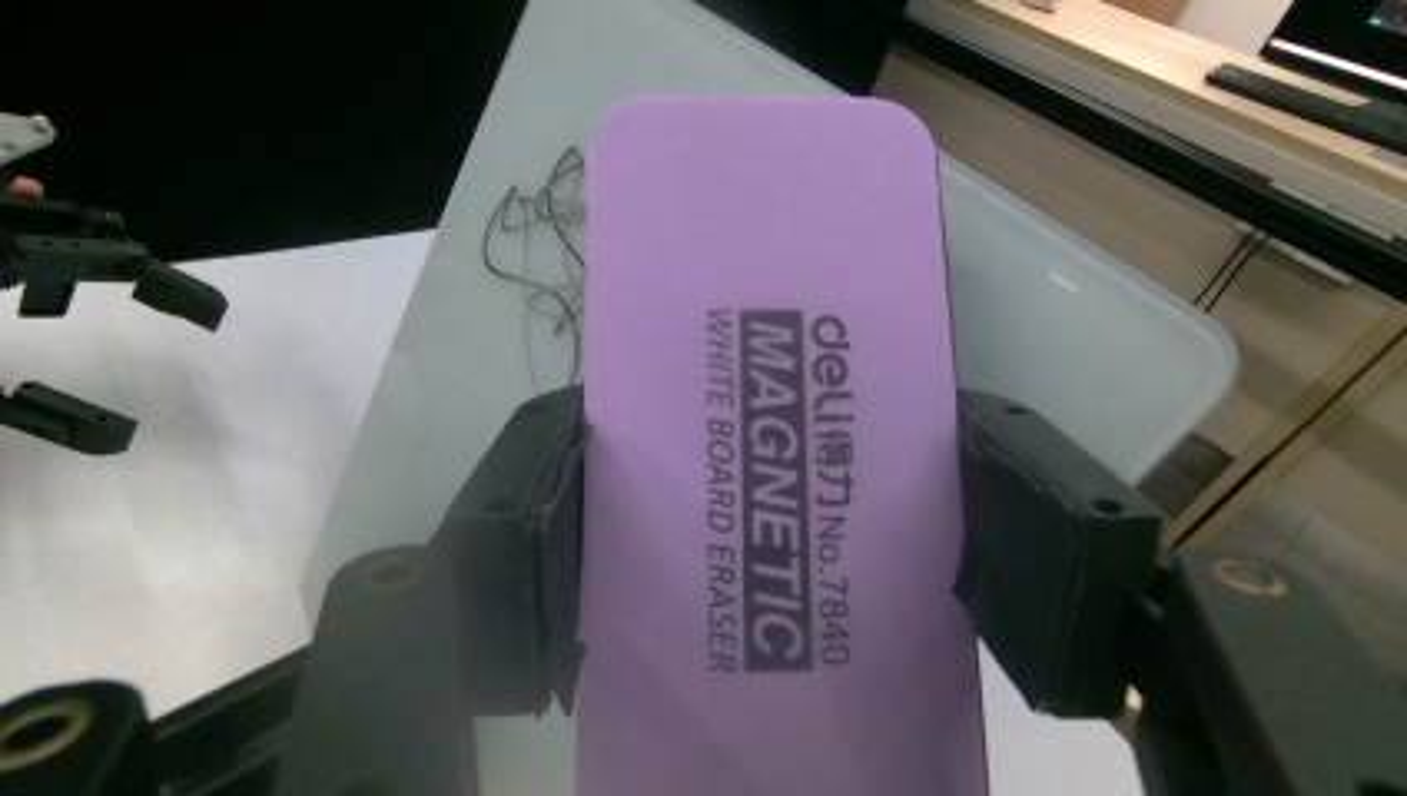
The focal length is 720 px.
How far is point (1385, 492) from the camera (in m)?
1.109
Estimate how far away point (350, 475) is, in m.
0.295
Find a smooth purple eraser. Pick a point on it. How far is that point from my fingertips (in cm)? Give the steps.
Where the fingertips would meet: pixel (759, 439), depth ~ 11.2 cm
Smooth purple eraser: pixel (778, 671), depth ~ 8.3 cm
Ahead = object depth - fingertip depth = 8.3 - 11.2 = -2.9 cm
Right of the fingertips ~ 0.0 cm
Down from the fingertips ~ 2.5 cm
Distance = sqrt(ahead**2 + right**2 + down**2) = sqrt((-2.9)**2 + 0.0**2 + 2.5**2) = 3.8 cm
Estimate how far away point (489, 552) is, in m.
0.068
